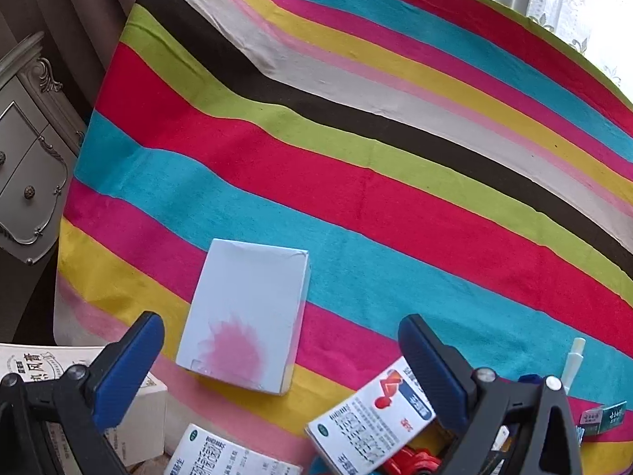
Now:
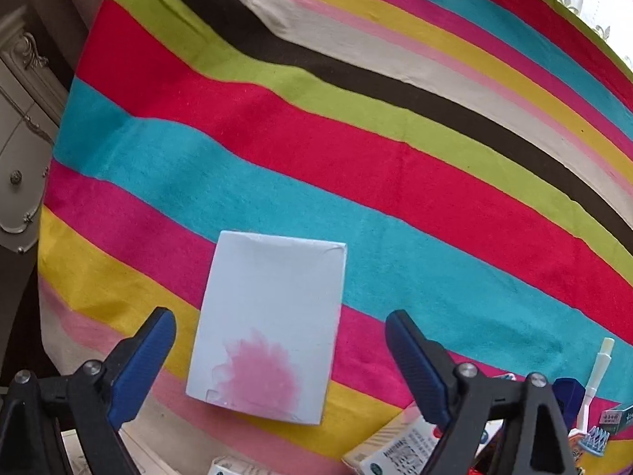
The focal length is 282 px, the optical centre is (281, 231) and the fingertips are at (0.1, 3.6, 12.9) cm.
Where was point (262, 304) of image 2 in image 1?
[237, 295]
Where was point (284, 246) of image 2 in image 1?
[260, 251]
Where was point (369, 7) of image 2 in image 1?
[349, 45]
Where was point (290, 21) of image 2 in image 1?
[277, 62]
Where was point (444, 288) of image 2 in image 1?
[397, 290]
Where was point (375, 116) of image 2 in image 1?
[345, 146]
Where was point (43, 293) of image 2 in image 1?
[59, 288]
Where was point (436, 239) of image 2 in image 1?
[391, 249]
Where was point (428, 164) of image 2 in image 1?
[389, 186]
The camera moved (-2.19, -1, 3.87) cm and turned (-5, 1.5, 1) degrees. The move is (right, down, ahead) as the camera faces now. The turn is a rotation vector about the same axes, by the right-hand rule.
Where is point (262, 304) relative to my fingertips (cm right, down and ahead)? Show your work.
Same point in image 1: (237, 295)
Lens distortion: small
With the camera's turn undone = (237, 295) rotated by (5, -1.5, -1) degrees = (231, 271)
Parallax in y = 271 - 304 = -33 px
Pixels from centre = 271 - 231 = 40 px
Depth = (focal length * move down - pixels from centre * move ahead) / parallax = (282 * (-1) - 40 * 3.87) / (-33) = (-282 - 154.8) / (-33) = -436.8 / (-33) = 13.2 cm
Right of the camera = (x - centre x) * depth / focal length = (262 - 281) * 13.2 / 282 = -0.9 cm
Down from the camera = (y - centre y) * depth / focal length = (304 - 231) * 13.2 / 282 = 3.4 cm
Offset = (right, down, depth) - fingertips = (-0.9, 3.4, 13.2) - (0.1, 3.6, 12.9) = (-1.0, -0.2, 0.3) cm
Would the fingertips close on that exact spot? yes
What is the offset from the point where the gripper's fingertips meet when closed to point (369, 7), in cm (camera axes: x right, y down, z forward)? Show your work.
Same point in image 1: (349, 45)
Lens distortion: too large to triangulate
Depth ~ 18.7 cm
Right of the camera ~ 8.0 cm
Down from the camera ~ -20.5 cm
Offset = (right, down, depth) - fingertips = (8.0, -20.5, 18.7) - (0.1, 3.6, 12.9) = (7.9, -24.1, 5.8) cm
Would the fingertips close on that exact spot? no
